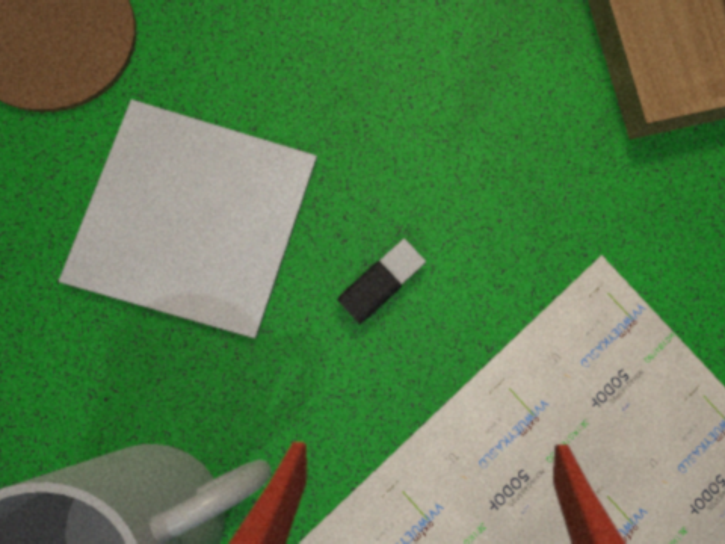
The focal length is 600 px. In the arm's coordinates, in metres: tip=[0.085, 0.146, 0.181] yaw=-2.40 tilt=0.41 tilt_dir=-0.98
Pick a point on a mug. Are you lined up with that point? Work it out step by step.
Mug: pixel (118, 496)
Spot straight below the gripper: (412, 410)
Gap right in the picture ≈ -0.104 m
Gap up in the picture ≈ -0.022 m
Picture right, in the arm's axes = (cos(yaw), sin(yaw)) = (cos(-2.40), sin(-2.40)) = (-0.737, -0.675)
Picture up, in the arm's axes = (-sin(yaw), cos(yaw)) = (0.675, -0.737)
Move = gap right · picture right + gap up · picture up = -0.104 · (-0.737, -0.675) + (-0.022) · (0.675, -0.737) = (0.062, 0.086) m
New position = tip + move = (0.085, 0.146) + (0.062, 0.086) = (0.147, 0.232) m
Distance to move = √(0.062² + 0.086²) = 0.106 m
Lined up (within 0.02 m)? 0.106 ≥ 0.02, so no
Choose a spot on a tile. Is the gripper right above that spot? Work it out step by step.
Tile: pixel (191, 219)
Spot straight below the gripper: (412, 410)
Gap right in the picture ≈ -0.113 m
Gap up in the picture ≈ 0.094 m
Picture right, in the arm's axes = (cos(yaw), sin(yaw)) = (cos(-2.40), sin(-2.40)) = (-0.737, -0.675)
Picture up, in the arm's axes = (-sin(yaw), cos(yaw)) = (0.675, -0.737)
Move = gap right · picture right + gap up · picture up = -0.113 · (-0.737, -0.675) + 0.094 · (0.675, -0.737) = (0.147, 0.007) m
New position = tip + move = (0.085, 0.146) + (0.147, 0.007) = (0.232, 0.153) m
Distance to move = √(0.147² + 0.007²) = 0.147 m
Lined up (within 0.02 m)? 0.147 ≥ 0.02, so no
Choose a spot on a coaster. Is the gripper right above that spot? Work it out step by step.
Coaster: pixel (49, 50)
Spot straight below the gripper: (412, 410)
Gap right in the picture ≈ -0.189 m
Gap up in the picture ≈ 0.180 m
Picture right, in the arm's axes = (cos(yaw), sin(yaw)) = (cos(-2.40), sin(-2.40)) = (-0.737, -0.675)
Picture up, in the arm's axes = (-sin(yaw), cos(yaw)) = (0.675, -0.737)
Move = gap right · picture right + gap up · picture up = -0.189 · (-0.737, -0.675) + 0.180 · (0.675, -0.737) = (0.261, -0.005) m
New position = tip + move = (0.085, 0.146) + (0.261, -0.005) = (0.346, 0.141) m
Distance to move = √(0.261² + (-0.005)²) = 0.261 m
Lined up (within 0.02 m)? 0.261 ≥ 0.02, so no
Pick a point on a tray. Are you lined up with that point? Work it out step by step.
Tray: pixel (687, 61)
Spot straight below the gripper: (412, 410)
Gap right in the picture ≈ 0.151 m
Gap up in the picture ≈ 0.193 m
Picture right, in the arm's axes = (cos(yaw), sin(yaw)) = (cos(-2.40), sin(-2.40)) = (-0.737, -0.675)
Picture up, in the arm's axes = (-sin(yaw), cos(yaw)) = (0.675, -0.737)
Move = gap right · picture right + gap up · picture up = 0.151 · (-0.737, -0.675) + 0.193 · (0.675, -0.737) = (0.019, -0.244) m
New position = tip + move = (0.085, 0.146) + (0.019, -0.244) = (0.104, -0.098) m
Distance to move = √(0.019² + (-0.244)²) = 0.245 m
Lined up (within 0.02 m)? 0.245 ≥ 0.02, so no
